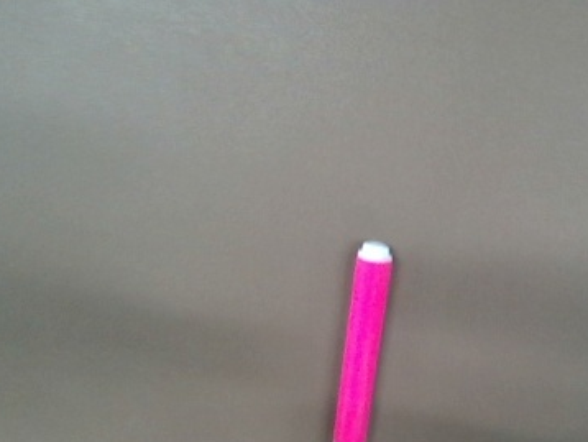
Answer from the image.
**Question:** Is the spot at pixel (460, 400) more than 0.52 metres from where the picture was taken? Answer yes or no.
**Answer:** no

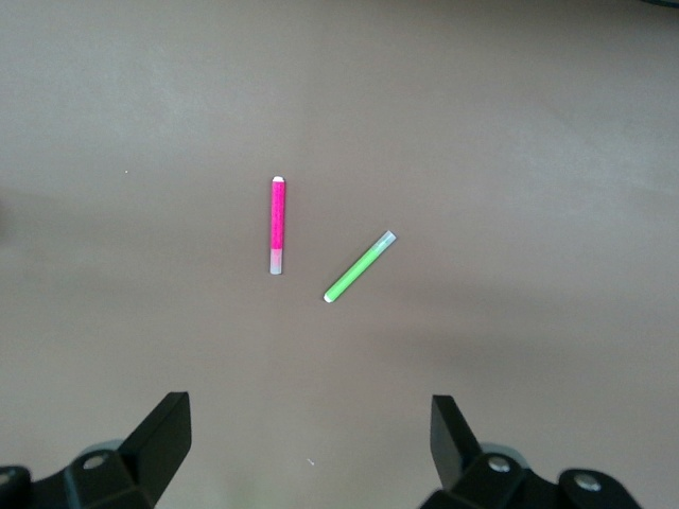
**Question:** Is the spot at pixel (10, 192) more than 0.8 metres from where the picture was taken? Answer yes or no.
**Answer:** no

